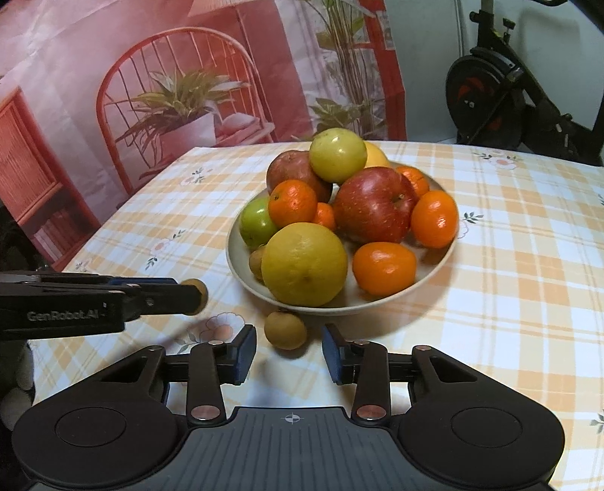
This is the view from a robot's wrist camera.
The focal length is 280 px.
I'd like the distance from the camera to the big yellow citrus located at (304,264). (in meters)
0.163
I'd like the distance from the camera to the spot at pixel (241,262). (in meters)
0.232
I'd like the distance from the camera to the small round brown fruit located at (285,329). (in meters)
0.167
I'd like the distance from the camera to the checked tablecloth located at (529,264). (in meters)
0.161
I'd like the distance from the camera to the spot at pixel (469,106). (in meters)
0.924
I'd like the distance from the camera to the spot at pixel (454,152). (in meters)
0.302
